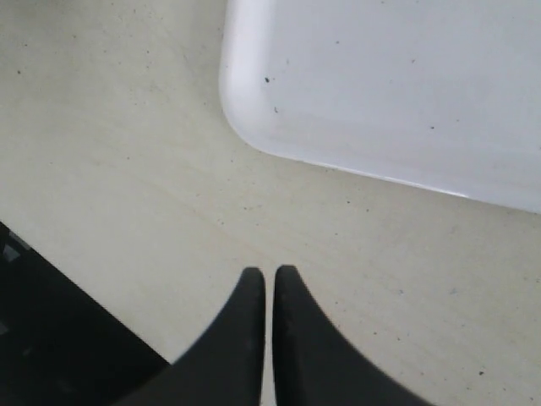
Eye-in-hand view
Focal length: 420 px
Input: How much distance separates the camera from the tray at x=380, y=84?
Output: Around 0.172 metres.
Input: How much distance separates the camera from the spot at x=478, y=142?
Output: Around 0.162 metres.
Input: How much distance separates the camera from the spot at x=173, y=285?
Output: Around 0.227 metres.
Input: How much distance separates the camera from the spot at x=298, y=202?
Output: Around 0.194 metres.
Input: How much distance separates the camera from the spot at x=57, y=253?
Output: Around 0.256 metres.
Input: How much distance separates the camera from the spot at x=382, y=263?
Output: Around 0.183 metres.
